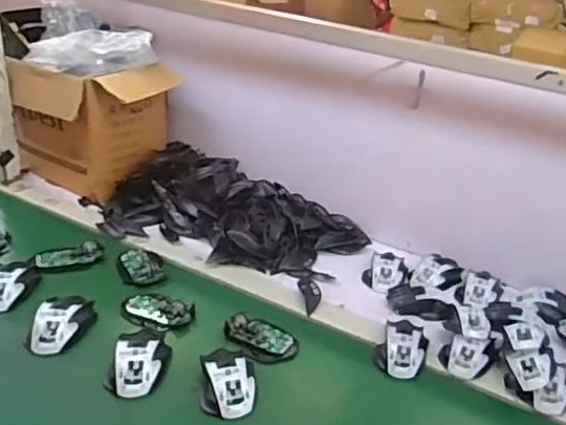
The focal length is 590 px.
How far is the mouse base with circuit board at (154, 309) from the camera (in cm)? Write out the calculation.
Opposite edges: (121, 304), (195, 319)
Actual size ≈ 11.6 cm
Apparent size = √((195 - 121)² + (319 - 304)²) = 76 px
Depth = focal length × actual size / apparent size = 590 × 11.6 / 76 = 90.1 cm
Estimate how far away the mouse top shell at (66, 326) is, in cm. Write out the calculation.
Opposite edges: (32, 321), (95, 321)
Actual size ≈ 9.1 cm
Apparent size = 95 - 32 = 63 px
Depth = focal length × actual size / apparent size = 590 × 9.1 / 63 = 85.2 cm
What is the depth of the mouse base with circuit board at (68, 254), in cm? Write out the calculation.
Opposite edges: (34, 266), (103, 249)
Actual size ≈ 12.2 cm
Apparent size = √((103 - 34)² + (266 - 249)²) = 71 px
Depth = focal length × actual size / apparent size = 590 × 12.2 / 71 = 101.4 cm
